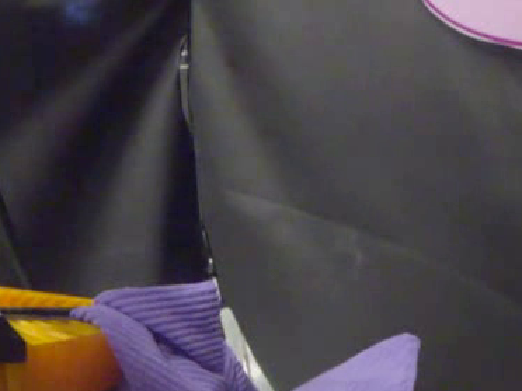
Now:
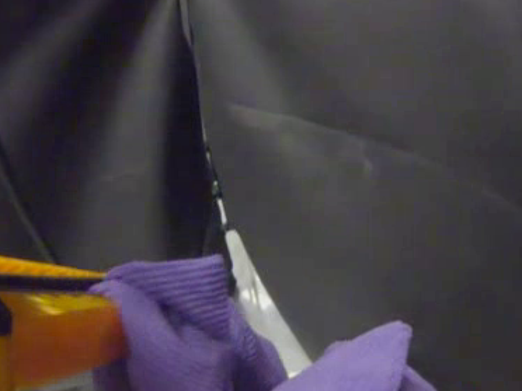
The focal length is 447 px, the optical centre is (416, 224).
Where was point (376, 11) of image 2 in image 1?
[368, 106]
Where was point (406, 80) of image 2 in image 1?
[396, 174]
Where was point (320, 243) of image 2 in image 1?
[314, 324]
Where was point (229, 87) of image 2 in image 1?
[226, 170]
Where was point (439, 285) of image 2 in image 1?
[430, 366]
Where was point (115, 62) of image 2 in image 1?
[117, 139]
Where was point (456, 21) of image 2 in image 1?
[443, 119]
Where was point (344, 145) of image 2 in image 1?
[337, 233]
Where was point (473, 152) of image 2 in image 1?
[460, 243]
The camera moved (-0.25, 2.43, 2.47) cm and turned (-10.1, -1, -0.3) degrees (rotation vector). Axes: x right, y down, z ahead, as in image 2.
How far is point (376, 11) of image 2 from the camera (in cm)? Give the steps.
In image 1: (368, 106)
Lens distortion: too large to triangulate
Estimated depth ≈ 42.8 cm
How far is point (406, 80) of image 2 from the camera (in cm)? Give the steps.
In image 1: (396, 174)
Lens distortion: too large to triangulate
Estimated depth ≈ 46.1 cm
